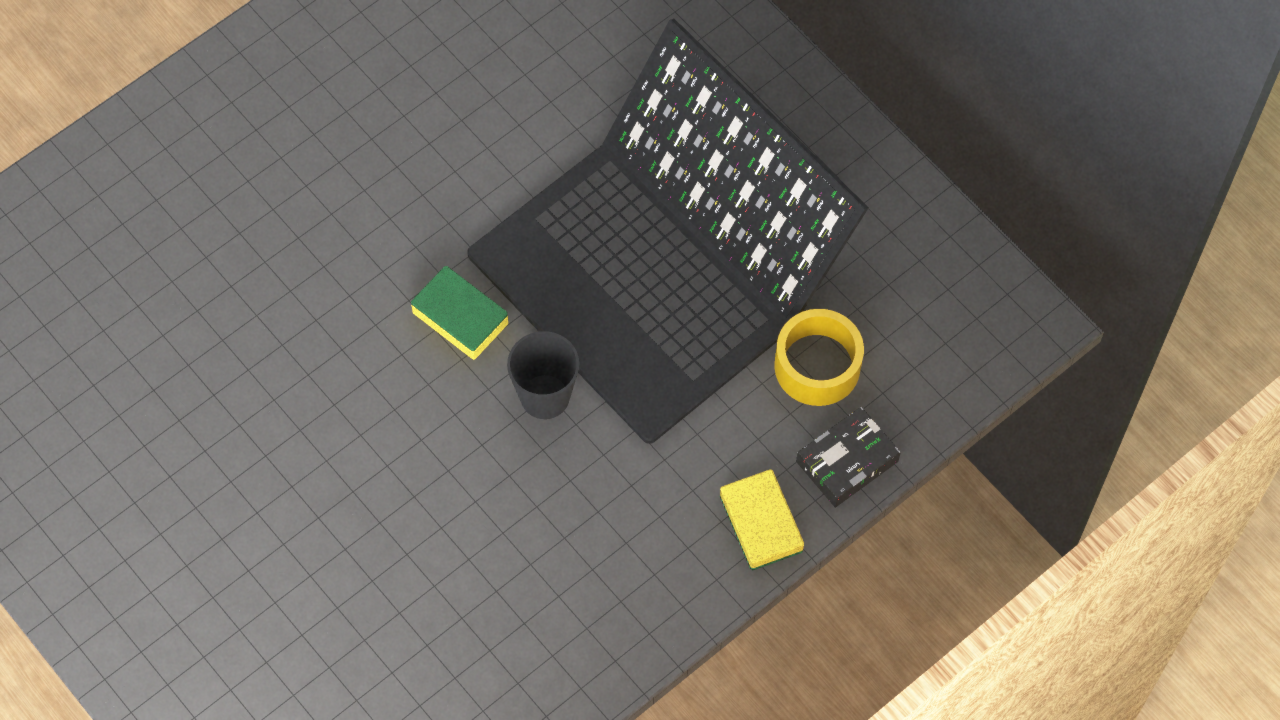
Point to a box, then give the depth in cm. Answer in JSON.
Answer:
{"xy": [848, 456], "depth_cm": 301.4}

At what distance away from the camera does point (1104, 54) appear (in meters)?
2.962

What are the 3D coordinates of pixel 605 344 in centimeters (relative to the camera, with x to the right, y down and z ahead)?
(-3.8, -1.7, 308.4)

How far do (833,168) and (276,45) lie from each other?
0.656m

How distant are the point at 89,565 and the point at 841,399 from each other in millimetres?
824

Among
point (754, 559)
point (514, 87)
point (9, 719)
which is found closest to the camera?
point (754, 559)

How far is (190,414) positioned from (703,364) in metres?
0.559

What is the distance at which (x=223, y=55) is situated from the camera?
3243mm

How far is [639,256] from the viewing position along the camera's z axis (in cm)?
312.9

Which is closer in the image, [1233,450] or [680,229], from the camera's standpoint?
[1233,450]

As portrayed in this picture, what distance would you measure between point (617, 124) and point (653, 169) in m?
0.067

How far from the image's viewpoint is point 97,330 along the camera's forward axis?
3.099 metres

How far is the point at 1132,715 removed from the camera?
3756 mm

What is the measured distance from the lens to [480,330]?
120.97 inches

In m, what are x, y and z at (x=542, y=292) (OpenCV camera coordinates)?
(-0.107, -0.074, 3.110)

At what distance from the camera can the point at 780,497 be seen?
2999 millimetres

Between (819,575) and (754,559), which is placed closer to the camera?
(754,559)

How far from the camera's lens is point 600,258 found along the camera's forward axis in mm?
3126
